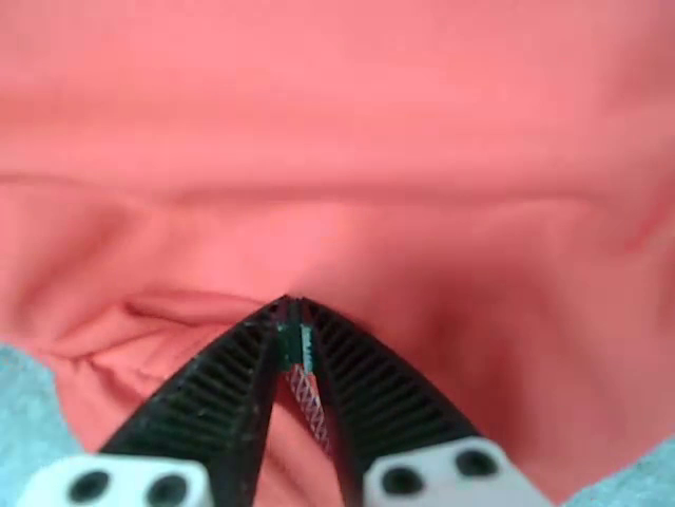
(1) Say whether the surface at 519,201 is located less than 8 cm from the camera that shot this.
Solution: no
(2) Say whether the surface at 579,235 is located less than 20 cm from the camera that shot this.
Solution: yes
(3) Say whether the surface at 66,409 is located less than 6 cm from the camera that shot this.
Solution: no
